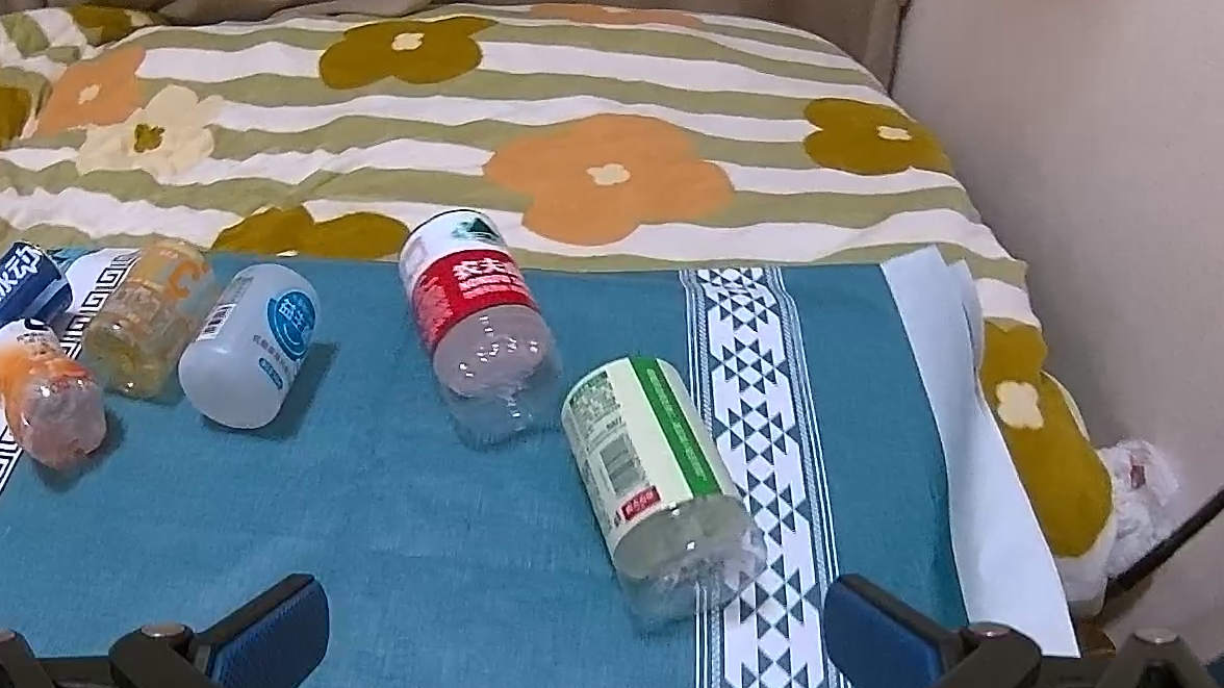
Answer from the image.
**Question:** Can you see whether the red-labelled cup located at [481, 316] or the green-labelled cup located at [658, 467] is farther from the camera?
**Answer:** It would be the red-labelled cup.

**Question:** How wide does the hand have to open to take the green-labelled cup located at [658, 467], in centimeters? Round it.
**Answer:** Maybe 6cm.

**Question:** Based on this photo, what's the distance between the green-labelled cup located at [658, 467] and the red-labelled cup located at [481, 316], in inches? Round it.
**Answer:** I get 5in.

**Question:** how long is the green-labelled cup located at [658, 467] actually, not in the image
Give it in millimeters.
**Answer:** It measures roughly 120mm.

